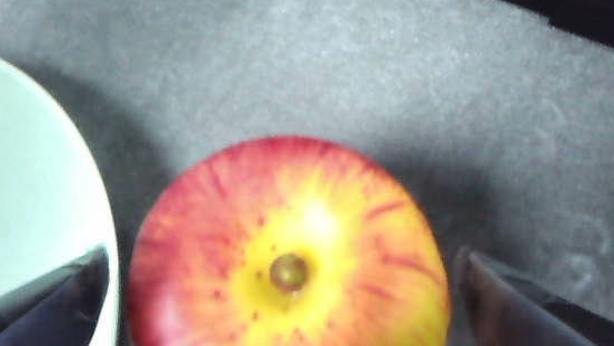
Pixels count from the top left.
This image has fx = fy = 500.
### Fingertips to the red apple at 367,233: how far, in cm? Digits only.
4.2

